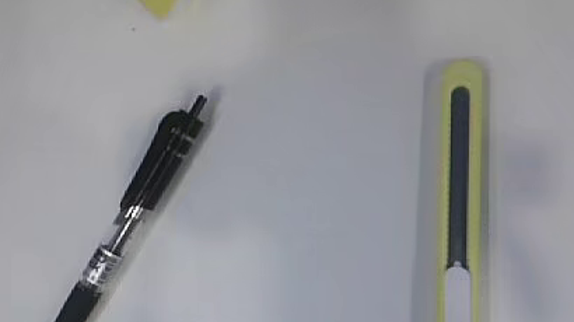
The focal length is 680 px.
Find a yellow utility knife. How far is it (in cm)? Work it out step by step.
Position in the image: (464, 83)
Edge pixels: (439, 220), (480, 221)
Size in the image = sqrt((480 - 439)^2 + (221 - 220)^2) = 41 px
Physical size ≈ 1.4 cm
Distance from the camera = focal length * physical size / size in the image = 680 * 1.4 / 41 = 23.2 cm
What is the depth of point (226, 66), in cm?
28.1
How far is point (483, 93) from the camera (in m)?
0.254
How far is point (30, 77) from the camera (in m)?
0.305
